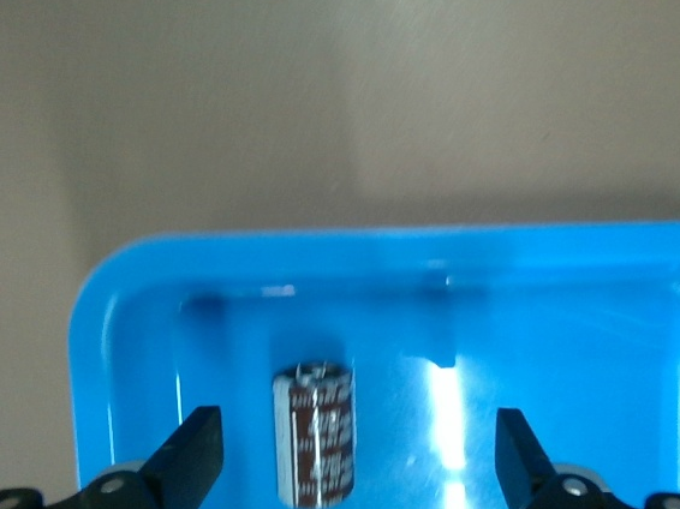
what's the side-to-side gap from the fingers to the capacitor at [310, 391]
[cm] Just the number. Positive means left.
1.7
